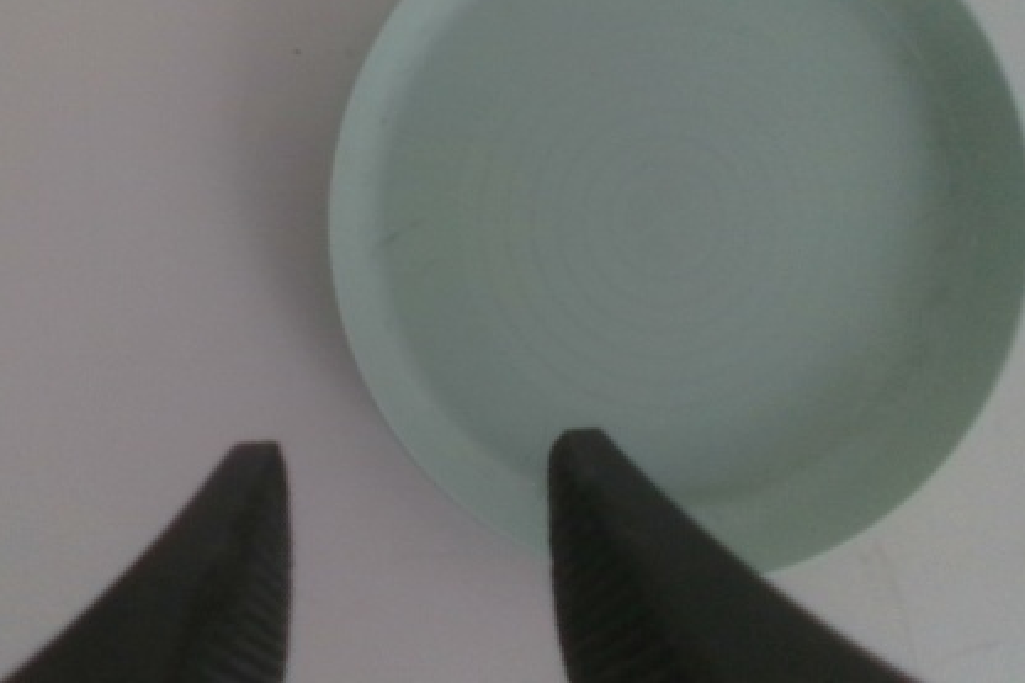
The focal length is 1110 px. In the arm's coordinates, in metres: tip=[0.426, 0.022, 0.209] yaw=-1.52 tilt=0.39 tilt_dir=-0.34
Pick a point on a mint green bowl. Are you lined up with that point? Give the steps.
Mint green bowl: pixel (686, 200)
Spot straight below the gripper: (309, 353)
Error right in the image ≈ 0.104 m
Error up in the image ≈ 0.038 m
Image right, in the arm's axes = (cos(yaw), sin(yaw)) = (cos(-1.52), sin(-1.52)) = (0.051, -0.999)
Image up, in the arm's axes = (-sin(yaw), cos(yaw)) = (0.999, 0.051)
Move = error right × image right + error up × image up = 0.104 × (0.051, -0.999) + 0.038 × (0.999, 0.051) = (0.043, -0.102) m
Goal = tip + move = (0.426, 0.022) + (0.043, -0.102) = (0.469, -0.080) m
Length of the move = √(0.043² + (-0.102)²) = 0.111 m
Lined up (within 0.02 m)? 0.111 ≥ 0.02, so no
